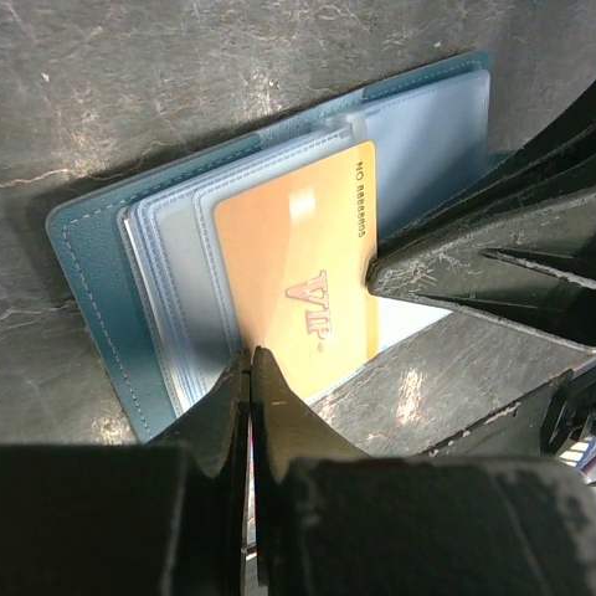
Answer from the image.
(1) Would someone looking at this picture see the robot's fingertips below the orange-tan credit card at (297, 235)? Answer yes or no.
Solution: yes
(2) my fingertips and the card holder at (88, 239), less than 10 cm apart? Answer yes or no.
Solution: yes
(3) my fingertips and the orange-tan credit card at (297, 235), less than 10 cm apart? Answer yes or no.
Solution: yes
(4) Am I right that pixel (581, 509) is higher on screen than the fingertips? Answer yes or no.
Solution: no
